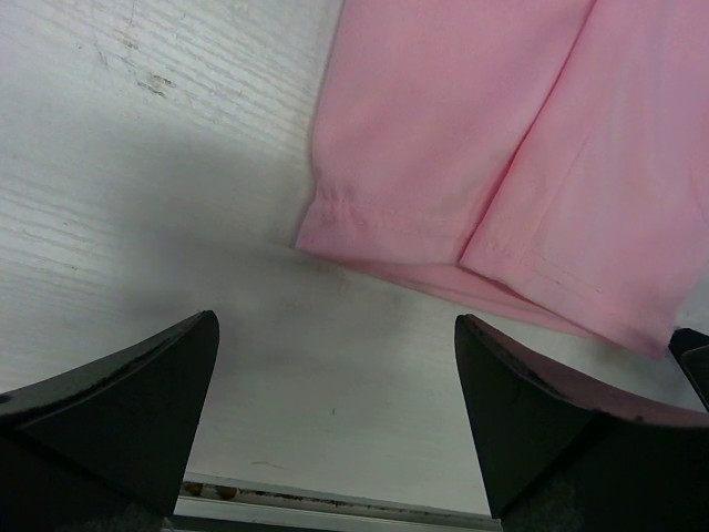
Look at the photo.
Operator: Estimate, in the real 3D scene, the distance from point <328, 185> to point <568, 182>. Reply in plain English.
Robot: 111 mm
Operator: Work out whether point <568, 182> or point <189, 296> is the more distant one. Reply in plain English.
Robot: Point <568, 182>, I'd say.
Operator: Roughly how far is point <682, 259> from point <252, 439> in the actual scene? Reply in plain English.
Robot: I'd say 237 mm.
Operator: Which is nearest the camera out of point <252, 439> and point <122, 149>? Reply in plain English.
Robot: It looks like point <122, 149> is nearer.
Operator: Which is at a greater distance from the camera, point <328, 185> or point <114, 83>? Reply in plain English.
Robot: Point <328, 185> is further.
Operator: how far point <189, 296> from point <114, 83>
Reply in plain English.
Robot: That's roughly 73 mm.
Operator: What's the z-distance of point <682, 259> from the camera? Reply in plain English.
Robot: Roughly 230 mm.
